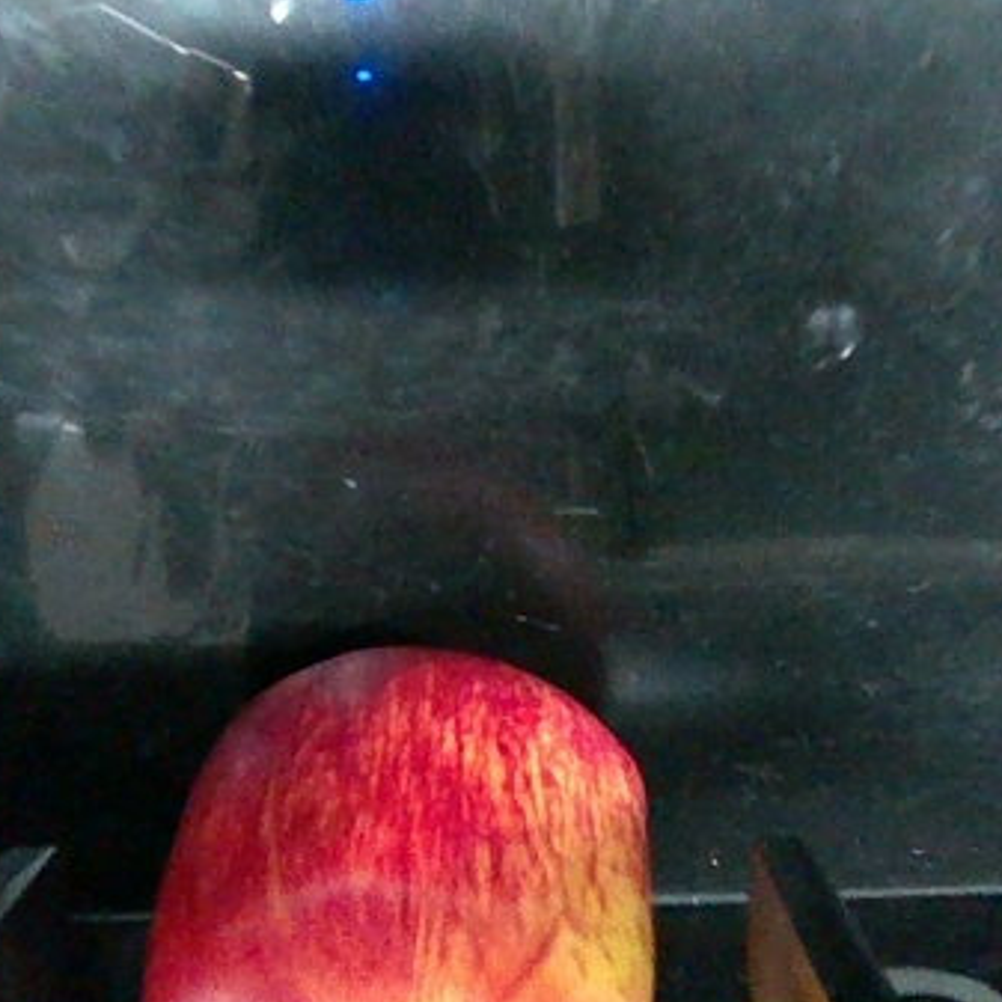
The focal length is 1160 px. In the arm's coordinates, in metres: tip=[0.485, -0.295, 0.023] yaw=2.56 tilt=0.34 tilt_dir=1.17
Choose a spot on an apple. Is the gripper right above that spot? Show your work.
Apple: pixel (402, 938)
Spot straight below the gripper: (415, 867)
Offset right in the image ~ -0.002 m
Offset up in the image ~ 0.017 m (measured in the arm's xy plane; from this camera angle, the point appears below the landing spot)
Image right, in the arm's axes = (cos(yaw), sin(yaw)) = (cos(2.56), sin(2.56)) = (-0.836, 0.549)
Image up, in the arm's axes = (-sin(yaw), cos(yaw)) = (-0.549, -0.836)
Move = offset right * image right + offset up * image up = -0.002 * (-0.836, 0.549) + 0.017 * (-0.549, -0.836) = (-0.008, -0.015) m
Goal = tip + move = (0.485, -0.295) + (-0.008, -0.015) = (0.477, -0.310) m
Length of the move = sqrt((-0.008)**2 + (-0.015)**2) = 0.017 m
Lined up (within 0.02 m)? 0.017 < 0.02, so yes
